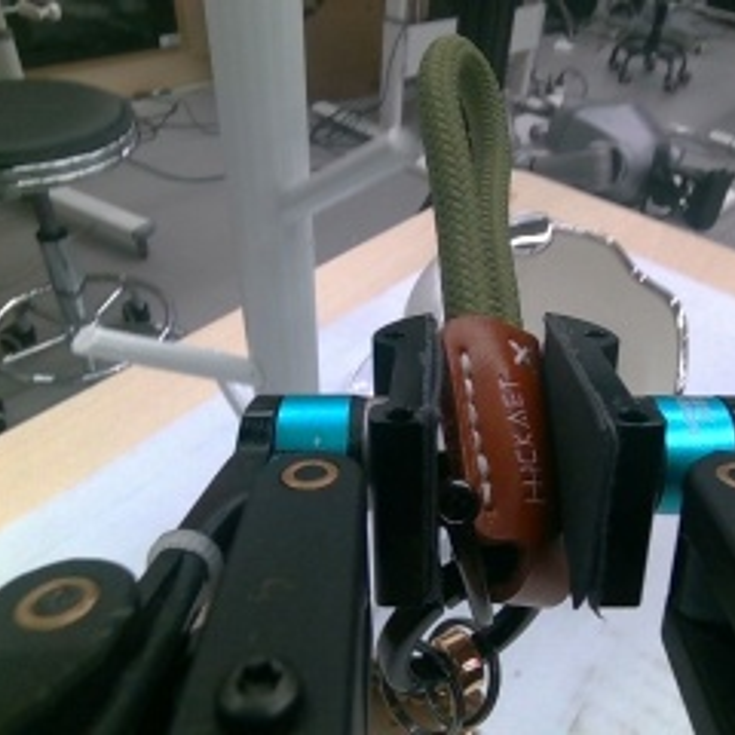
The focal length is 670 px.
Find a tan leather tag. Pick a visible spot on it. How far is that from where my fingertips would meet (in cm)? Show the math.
Where the fingertips would meet: at (488, 411), depth ~ 11.4 cm
Tan leather tag: at (497, 430), depth ~ 8.8 cm
Ahead = object depth - fingertip depth = 8.8 - 11.4 = -2.6 cm
Right of the fingertips ~ -0.1 cm
Down from the fingertips ~ 0.1 cm
Distance = sqrt(ahead**2 + right**2 + down**2) = sqrt((-2.6)**2 + (-0.1)**2 + 0.1**2) = 2.6 cm
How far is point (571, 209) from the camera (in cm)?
61.7
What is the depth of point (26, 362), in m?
1.220
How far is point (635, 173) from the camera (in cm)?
183.4
